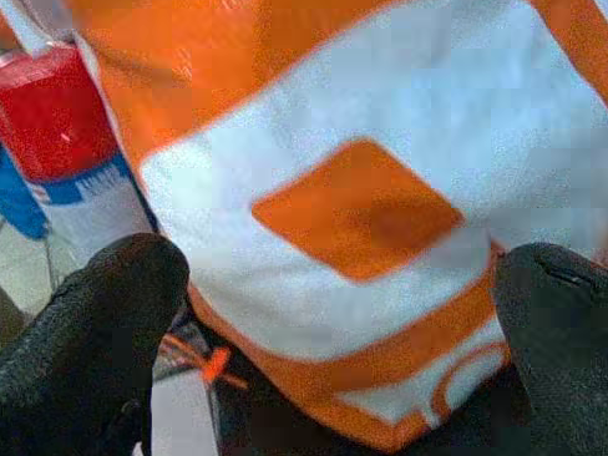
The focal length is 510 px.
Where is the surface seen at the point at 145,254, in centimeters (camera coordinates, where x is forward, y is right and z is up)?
(8.8, -2.8, -0.5)

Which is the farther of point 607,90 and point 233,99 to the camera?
point 607,90

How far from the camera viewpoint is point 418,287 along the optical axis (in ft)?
0.737

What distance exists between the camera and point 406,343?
243mm

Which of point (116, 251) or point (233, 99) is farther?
point (233, 99)

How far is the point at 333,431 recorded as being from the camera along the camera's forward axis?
11.73 inches

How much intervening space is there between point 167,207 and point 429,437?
19.9 centimetres

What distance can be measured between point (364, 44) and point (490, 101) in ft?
0.191

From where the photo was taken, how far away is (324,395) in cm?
26.0

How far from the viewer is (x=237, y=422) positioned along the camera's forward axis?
30.8cm

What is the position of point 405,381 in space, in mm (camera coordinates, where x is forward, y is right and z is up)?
(259, 53, -80)

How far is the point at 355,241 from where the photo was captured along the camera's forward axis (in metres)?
0.203

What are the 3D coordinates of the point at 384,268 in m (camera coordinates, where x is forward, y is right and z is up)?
(0.213, 0.034, -0.017)

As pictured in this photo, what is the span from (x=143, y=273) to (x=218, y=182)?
0.350 feet

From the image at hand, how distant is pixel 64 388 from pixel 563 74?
208mm

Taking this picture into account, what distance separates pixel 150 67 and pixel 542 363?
0.506 ft

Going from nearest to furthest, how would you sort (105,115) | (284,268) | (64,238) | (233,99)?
(233,99)
(284,268)
(105,115)
(64,238)

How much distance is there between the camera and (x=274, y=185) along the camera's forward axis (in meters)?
0.186

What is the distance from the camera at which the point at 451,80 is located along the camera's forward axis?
18.1cm

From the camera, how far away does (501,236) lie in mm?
230

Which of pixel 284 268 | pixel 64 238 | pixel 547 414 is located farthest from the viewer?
pixel 64 238

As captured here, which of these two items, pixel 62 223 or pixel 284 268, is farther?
pixel 62 223

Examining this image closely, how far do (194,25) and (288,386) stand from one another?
0.598ft
